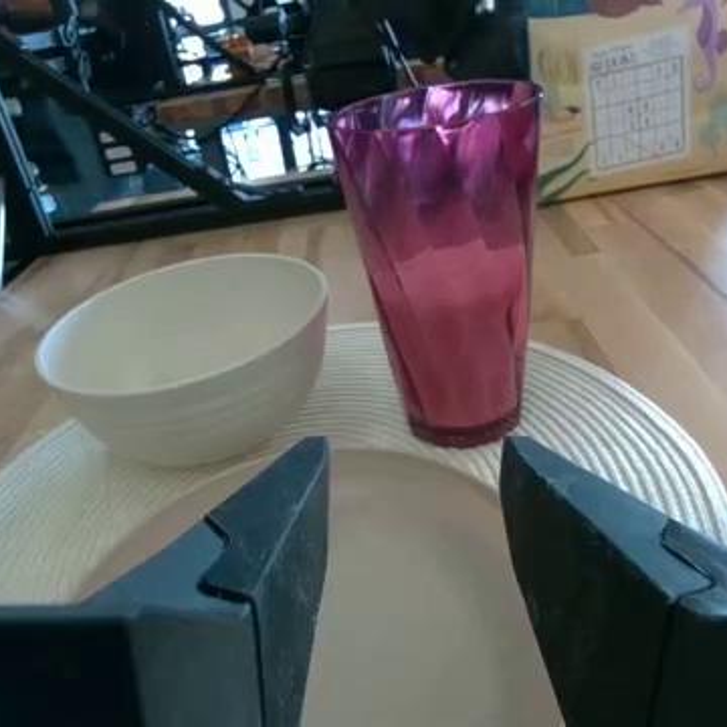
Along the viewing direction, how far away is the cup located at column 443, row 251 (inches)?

10.5 inches

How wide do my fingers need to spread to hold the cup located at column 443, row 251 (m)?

0.073 metres

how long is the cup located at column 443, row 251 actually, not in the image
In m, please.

0.170 metres

